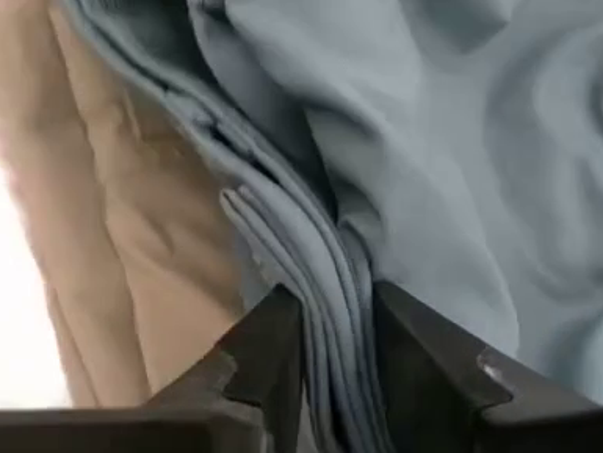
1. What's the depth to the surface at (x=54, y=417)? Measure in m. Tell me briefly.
Roughly 0.035 m from the viewpoint.
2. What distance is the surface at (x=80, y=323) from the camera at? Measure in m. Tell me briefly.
Around 0.189 m.
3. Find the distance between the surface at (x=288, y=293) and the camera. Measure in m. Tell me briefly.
About 0.098 m.
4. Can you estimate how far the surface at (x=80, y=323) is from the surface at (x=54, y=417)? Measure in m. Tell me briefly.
I'd say 0.168 m.
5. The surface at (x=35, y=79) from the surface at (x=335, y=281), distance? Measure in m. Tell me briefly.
0.175 m or so.
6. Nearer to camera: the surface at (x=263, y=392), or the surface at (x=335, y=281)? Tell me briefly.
The surface at (x=263, y=392) is the nearer one.
